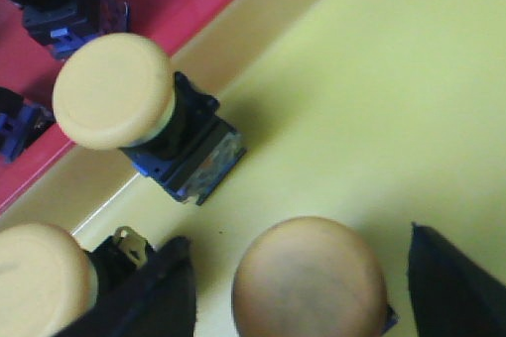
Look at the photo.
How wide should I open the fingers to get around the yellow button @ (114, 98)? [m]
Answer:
0.038
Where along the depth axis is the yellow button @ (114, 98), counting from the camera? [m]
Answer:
0.146
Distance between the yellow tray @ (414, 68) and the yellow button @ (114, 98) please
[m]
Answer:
0.127
